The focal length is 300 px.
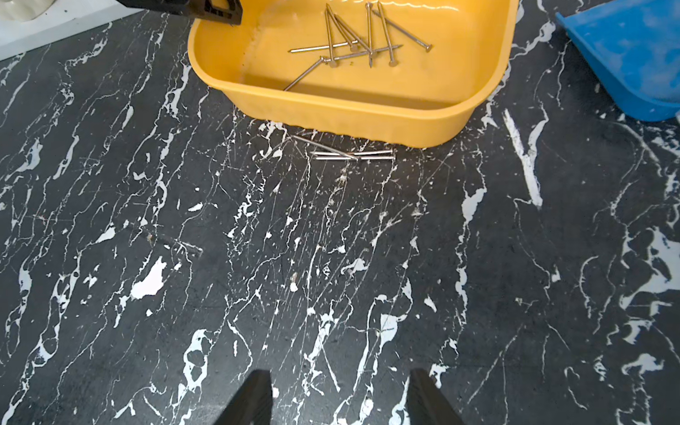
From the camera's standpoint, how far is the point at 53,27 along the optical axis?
39.4 centimetres

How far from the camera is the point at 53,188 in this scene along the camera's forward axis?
335 millimetres

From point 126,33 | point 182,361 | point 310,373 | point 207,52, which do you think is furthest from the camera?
point 126,33

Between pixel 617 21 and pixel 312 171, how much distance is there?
0.278 m

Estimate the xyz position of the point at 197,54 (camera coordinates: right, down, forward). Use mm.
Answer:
(-120, -124, 253)

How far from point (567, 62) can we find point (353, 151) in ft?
0.628

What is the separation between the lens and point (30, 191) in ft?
1.121

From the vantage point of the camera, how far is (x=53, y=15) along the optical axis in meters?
0.399

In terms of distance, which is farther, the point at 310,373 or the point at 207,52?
the point at 207,52

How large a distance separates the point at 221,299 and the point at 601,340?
277 mm

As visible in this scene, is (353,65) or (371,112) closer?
(371,112)

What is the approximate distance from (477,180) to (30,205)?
1.531 feet

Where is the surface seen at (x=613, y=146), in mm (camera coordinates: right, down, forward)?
(206, -46, 227)

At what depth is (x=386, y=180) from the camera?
0.257 meters

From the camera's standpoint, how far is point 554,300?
20.6 centimetres

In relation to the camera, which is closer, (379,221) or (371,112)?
(371,112)

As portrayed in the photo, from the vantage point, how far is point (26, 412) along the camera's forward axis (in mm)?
265

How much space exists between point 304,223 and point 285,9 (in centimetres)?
22.2

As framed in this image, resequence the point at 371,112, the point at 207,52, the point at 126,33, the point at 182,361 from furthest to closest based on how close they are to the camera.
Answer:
the point at 126,33 > the point at 207,52 > the point at 182,361 > the point at 371,112

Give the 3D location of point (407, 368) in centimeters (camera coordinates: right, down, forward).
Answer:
(4.8, 10.3, 21.3)

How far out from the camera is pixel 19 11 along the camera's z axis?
393mm

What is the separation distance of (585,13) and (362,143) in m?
0.214

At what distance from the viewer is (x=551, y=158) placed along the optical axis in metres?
0.233
